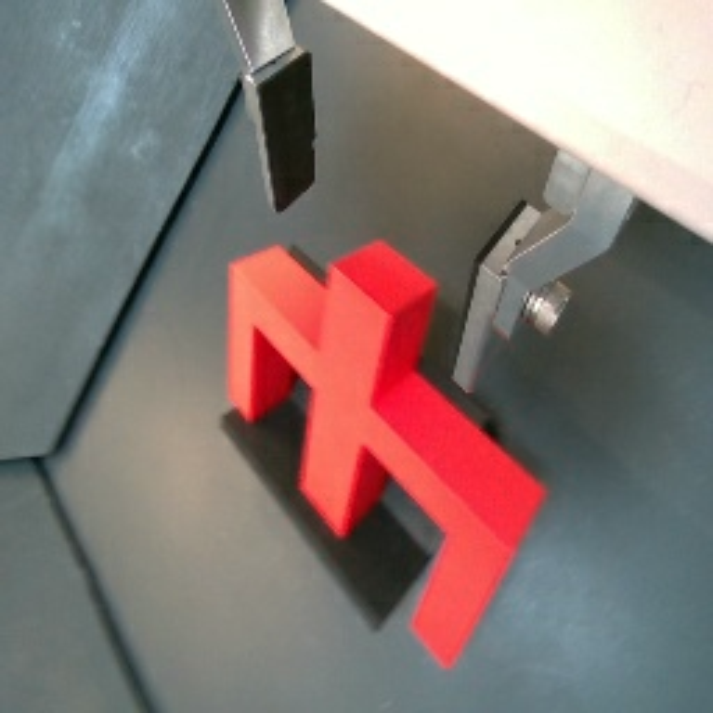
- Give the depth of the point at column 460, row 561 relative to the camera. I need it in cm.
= 15.9
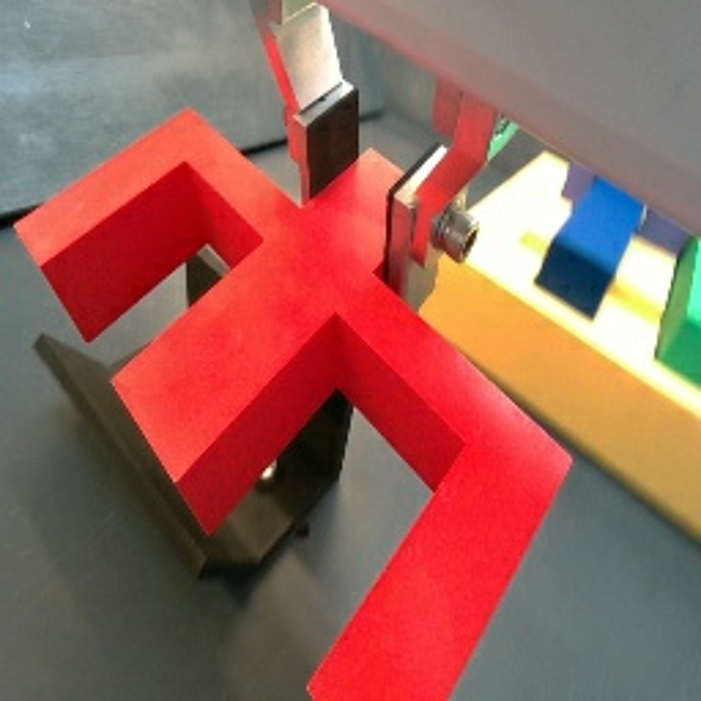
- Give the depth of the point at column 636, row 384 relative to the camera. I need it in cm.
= 23.0
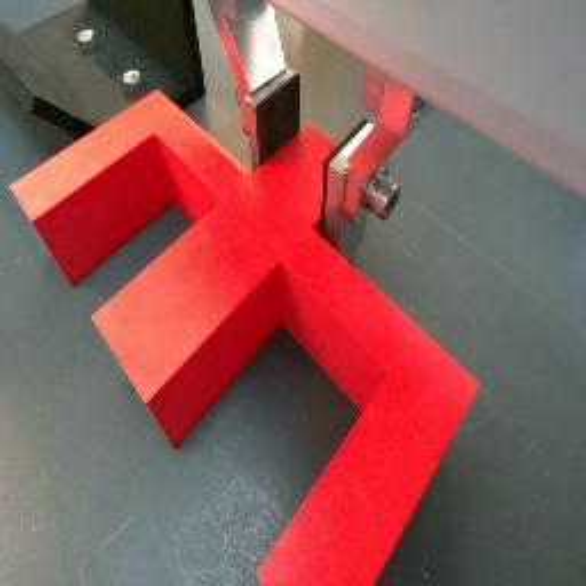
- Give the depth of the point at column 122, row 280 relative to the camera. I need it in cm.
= 15.3
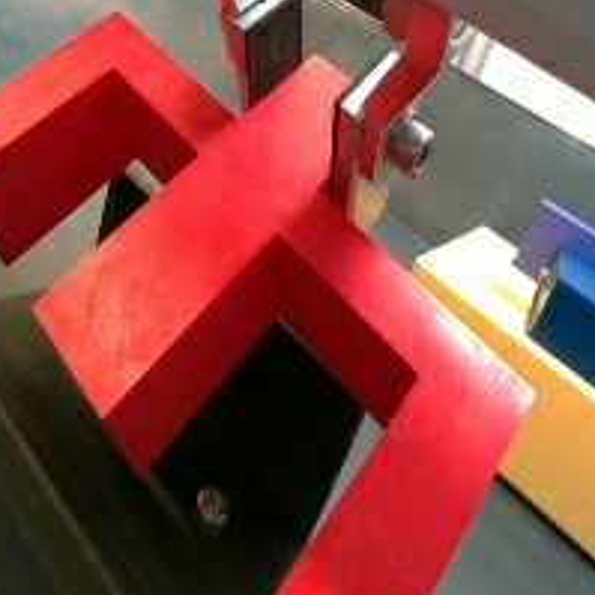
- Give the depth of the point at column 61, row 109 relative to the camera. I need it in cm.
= 13.8
